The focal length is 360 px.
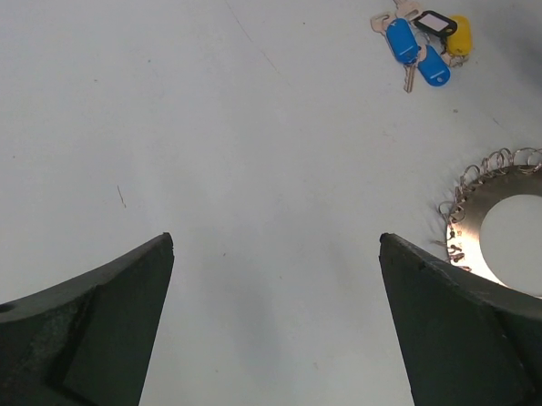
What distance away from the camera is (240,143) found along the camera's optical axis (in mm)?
354

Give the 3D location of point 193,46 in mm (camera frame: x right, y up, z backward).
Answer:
(-85, 173, -392)

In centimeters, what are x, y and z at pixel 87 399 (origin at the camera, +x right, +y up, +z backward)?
(-4.4, -4.7, -8.6)

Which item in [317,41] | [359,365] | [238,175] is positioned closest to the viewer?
[359,365]

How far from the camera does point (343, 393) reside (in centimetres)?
28.6

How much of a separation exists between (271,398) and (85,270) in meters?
0.210

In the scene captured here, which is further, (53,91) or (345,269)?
(53,91)

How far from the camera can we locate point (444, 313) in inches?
3.61

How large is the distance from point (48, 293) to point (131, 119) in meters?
0.324

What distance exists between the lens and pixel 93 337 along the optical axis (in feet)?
0.288

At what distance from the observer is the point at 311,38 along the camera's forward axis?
1.225 feet

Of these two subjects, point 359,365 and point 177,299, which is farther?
point 177,299

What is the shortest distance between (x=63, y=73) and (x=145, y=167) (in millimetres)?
164

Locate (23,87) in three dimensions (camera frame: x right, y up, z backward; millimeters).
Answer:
(-286, 133, -413)

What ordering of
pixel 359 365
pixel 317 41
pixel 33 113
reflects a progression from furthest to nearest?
pixel 33 113 → pixel 317 41 → pixel 359 365

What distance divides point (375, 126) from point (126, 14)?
0.320m

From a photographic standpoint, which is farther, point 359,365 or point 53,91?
point 53,91

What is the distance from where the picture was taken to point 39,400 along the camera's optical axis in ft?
0.237

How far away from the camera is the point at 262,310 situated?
31.1cm

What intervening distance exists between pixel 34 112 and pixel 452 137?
1.453 ft

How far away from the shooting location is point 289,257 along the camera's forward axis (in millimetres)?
319

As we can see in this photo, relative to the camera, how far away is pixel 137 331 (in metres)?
0.114

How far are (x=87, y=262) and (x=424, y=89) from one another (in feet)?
1.204
